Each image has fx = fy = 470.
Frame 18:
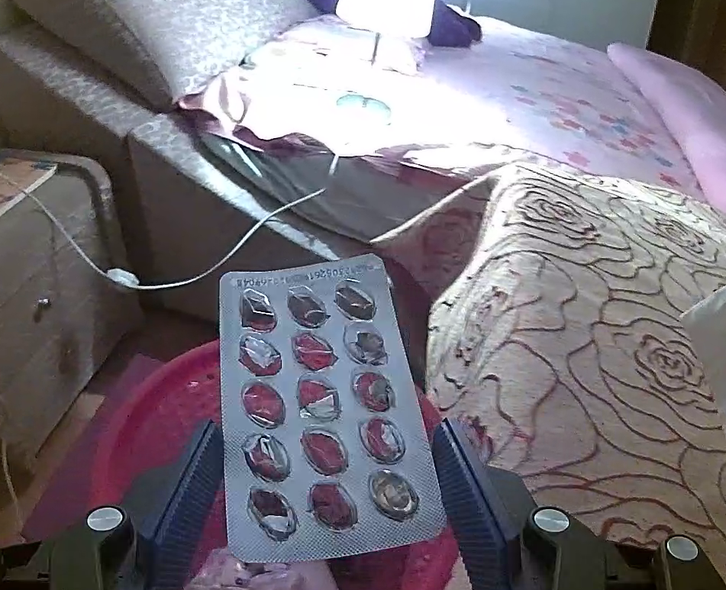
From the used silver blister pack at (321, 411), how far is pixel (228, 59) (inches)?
38.6
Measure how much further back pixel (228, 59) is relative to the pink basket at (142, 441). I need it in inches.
25.2
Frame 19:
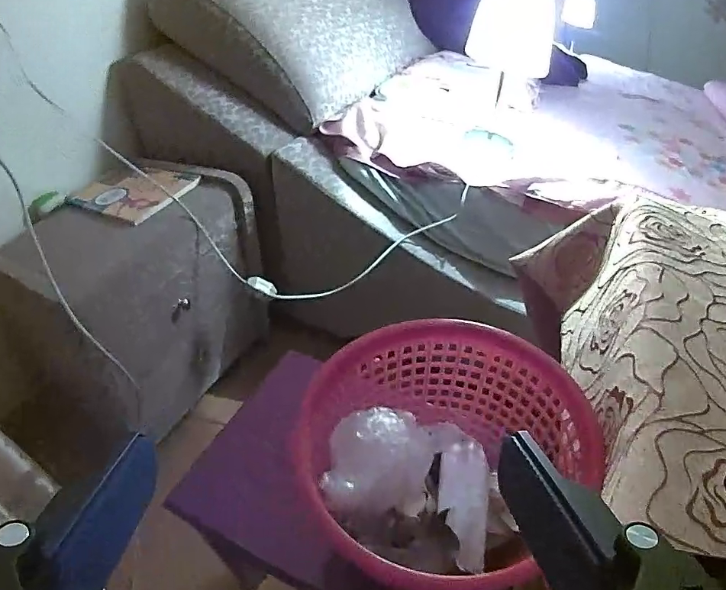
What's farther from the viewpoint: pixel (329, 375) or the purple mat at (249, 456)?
purple mat at (249, 456)
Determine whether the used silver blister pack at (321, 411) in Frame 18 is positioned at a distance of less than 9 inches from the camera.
yes
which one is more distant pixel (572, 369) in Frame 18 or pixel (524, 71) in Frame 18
pixel (524, 71) in Frame 18
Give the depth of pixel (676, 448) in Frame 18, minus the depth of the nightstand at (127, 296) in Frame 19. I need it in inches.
-19.5
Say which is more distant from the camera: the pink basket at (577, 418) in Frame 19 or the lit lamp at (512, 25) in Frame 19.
lit lamp
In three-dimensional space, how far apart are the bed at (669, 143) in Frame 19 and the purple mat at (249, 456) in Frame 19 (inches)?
49.2
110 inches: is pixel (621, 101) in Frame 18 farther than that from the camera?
no
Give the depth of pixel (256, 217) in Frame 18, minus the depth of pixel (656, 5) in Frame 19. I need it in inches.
-67.0
